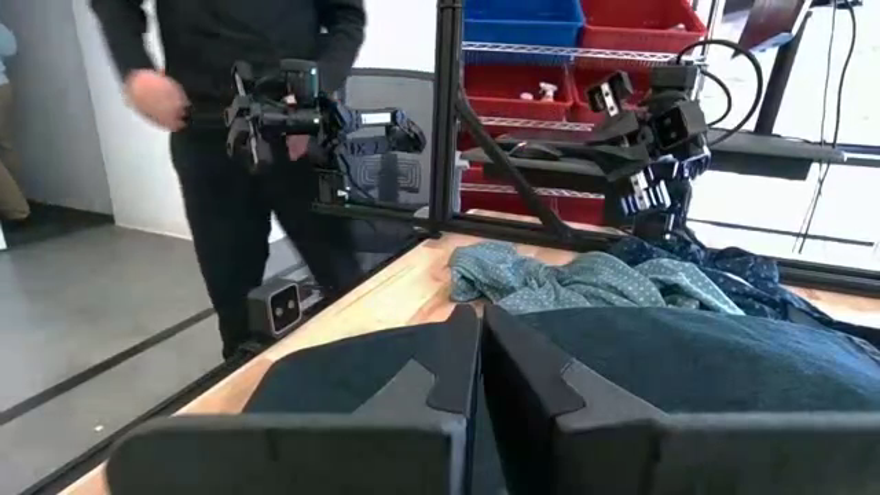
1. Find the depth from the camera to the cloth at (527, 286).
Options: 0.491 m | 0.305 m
0.491 m
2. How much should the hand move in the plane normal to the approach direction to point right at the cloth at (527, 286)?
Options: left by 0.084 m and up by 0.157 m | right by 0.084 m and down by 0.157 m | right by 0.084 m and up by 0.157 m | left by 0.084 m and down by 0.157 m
right by 0.084 m and down by 0.157 m
